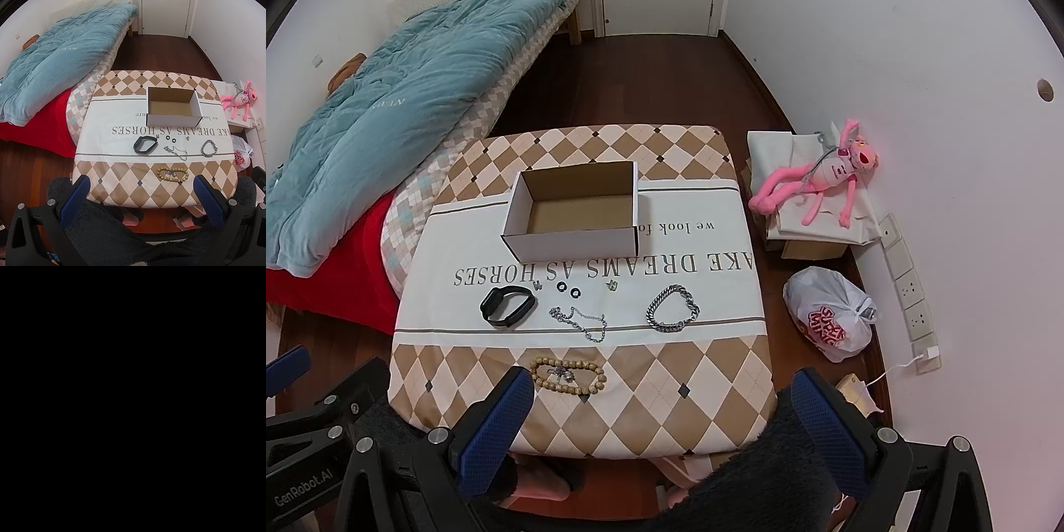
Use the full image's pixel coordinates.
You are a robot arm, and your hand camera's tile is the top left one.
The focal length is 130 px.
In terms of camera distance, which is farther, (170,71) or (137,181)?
(170,71)

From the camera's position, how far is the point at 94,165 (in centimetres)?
37.9

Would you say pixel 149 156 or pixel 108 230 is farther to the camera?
pixel 149 156

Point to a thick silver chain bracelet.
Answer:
(209,147)

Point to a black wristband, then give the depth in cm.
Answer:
(146,144), 40.0 cm

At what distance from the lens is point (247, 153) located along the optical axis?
1.921 ft

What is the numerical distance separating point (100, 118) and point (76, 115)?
10.4 cm

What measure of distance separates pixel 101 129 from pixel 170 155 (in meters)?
0.248

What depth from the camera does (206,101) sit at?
465mm

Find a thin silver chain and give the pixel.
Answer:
[176,151]

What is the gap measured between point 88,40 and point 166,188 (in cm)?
74.3

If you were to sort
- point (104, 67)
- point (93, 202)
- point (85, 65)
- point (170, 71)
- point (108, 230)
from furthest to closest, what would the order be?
point (170, 71) → point (104, 67) → point (85, 65) → point (93, 202) → point (108, 230)

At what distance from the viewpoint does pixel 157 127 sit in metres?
0.424

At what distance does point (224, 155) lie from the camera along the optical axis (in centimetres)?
35.8

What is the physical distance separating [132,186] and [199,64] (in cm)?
170.0

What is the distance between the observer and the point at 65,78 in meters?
0.426

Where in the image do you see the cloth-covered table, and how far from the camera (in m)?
(119, 184), 0.347 m

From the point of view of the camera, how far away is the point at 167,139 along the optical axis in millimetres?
401

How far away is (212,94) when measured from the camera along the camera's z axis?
0.484 metres

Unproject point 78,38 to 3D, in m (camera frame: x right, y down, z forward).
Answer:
(-0.296, -0.499, 0.482)

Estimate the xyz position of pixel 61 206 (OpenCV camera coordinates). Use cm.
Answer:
(-4.8, 4.7, 6.3)

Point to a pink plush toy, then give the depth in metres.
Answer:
[240,98], 0.675 metres

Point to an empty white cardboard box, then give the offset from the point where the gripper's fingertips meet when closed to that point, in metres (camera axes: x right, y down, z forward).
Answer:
[197, 105], offset (0.213, -0.141, 0.261)
